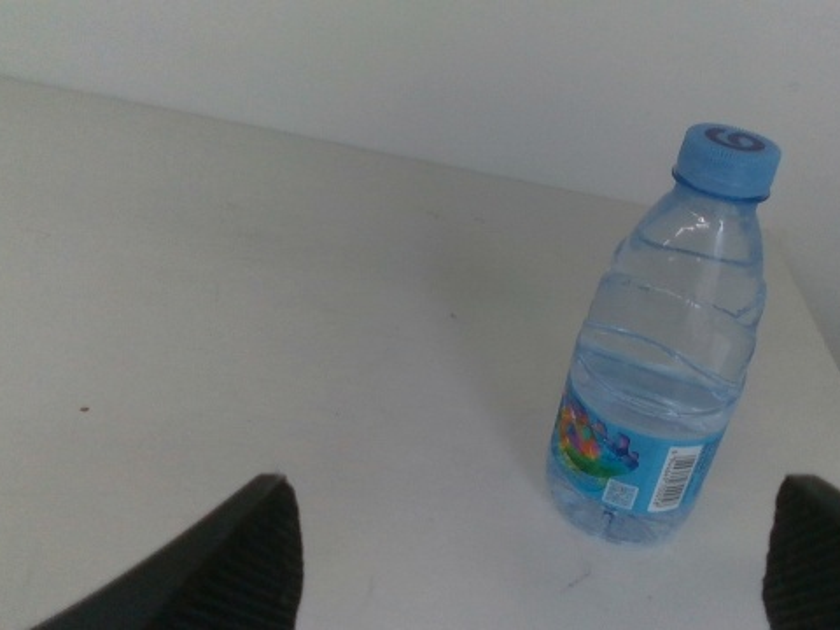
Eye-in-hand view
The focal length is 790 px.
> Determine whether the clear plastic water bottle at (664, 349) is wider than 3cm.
Yep.
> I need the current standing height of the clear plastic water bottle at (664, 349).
~16.9cm.
